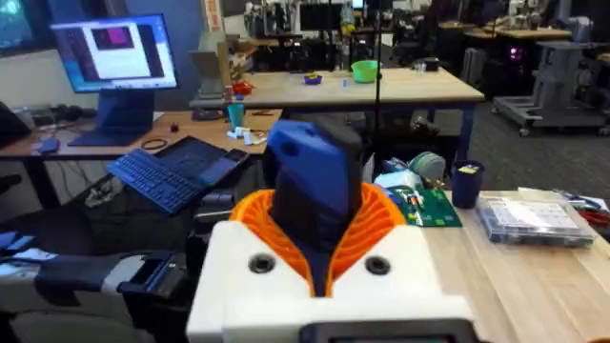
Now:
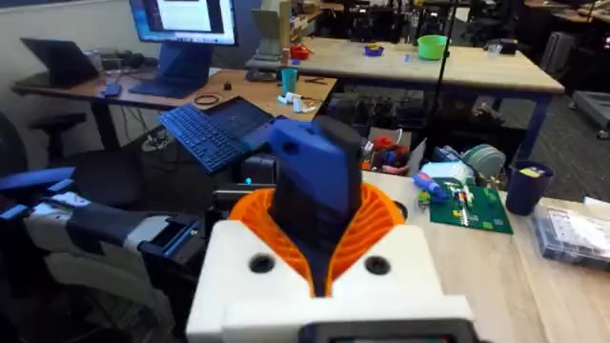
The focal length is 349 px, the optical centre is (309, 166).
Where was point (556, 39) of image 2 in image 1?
[470, 54]
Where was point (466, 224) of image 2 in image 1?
[421, 224]
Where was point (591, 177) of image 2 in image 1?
[521, 171]
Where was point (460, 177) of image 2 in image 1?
[410, 184]
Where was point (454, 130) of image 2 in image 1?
[396, 143]
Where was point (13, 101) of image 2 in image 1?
out of view
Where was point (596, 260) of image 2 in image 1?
[533, 237]
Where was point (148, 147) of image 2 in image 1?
[92, 201]
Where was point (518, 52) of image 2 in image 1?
[440, 69]
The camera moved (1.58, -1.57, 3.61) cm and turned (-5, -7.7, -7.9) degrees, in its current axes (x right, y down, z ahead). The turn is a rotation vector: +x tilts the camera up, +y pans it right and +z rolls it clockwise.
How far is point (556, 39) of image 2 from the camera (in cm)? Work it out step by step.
Same point in image 1: (470, 54)
Lens distortion: small
Corrected for the turn = (470, 54) rotated by (5, 7.7, 7.9) degrees = (556, 38)
Parallax in y = 38 - 39 = -1 px, too small to triangulate
Depth by eye: about 451.5 cm
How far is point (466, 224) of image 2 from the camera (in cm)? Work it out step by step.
Same point in image 1: (421, 224)
Lens distortion: small
Corrected for the turn = (421, 224) rotated by (5, 7.7, 7.9) degrees = (466, 214)
Parallax in y = 214 - 224 = -10 px
Pixels from centre = 214 - 166 = 48 px
Depth = (focal length * move down - pixels from centre * move ahead) / parallax = (349 * (-1.57) - 48 * 3.61) / (-10) = (-547.93 - 173.28) / (-10) = -721.21 / (-10) = 72.1 cm
